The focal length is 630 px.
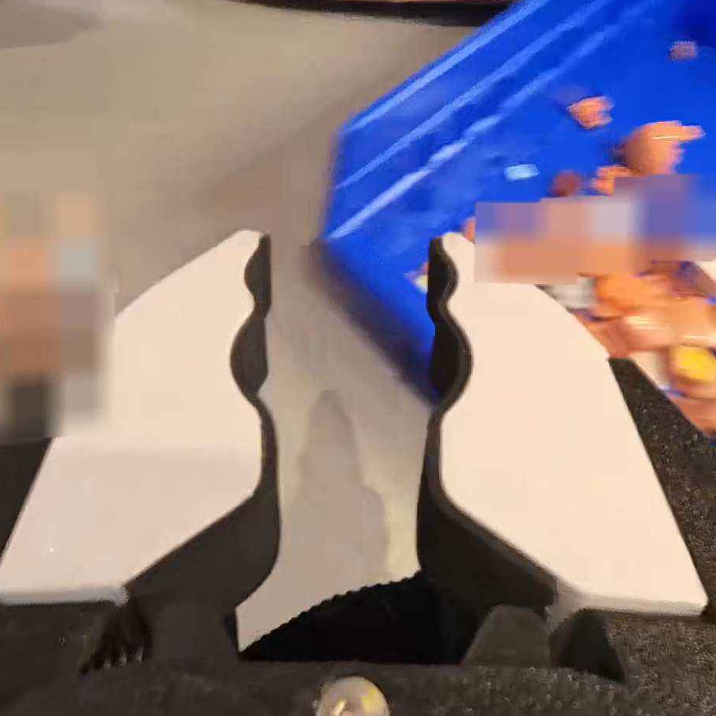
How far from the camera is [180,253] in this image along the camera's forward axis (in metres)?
0.30

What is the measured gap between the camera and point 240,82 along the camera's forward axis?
1.124 ft

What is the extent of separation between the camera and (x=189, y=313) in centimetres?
10.0

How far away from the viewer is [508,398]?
0.09m

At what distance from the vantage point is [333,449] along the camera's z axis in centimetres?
27.6

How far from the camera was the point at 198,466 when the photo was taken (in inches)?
3.03

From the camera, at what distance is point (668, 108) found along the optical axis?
34.4 cm

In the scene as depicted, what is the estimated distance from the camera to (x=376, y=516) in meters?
0.27

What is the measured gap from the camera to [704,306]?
0.29 metres
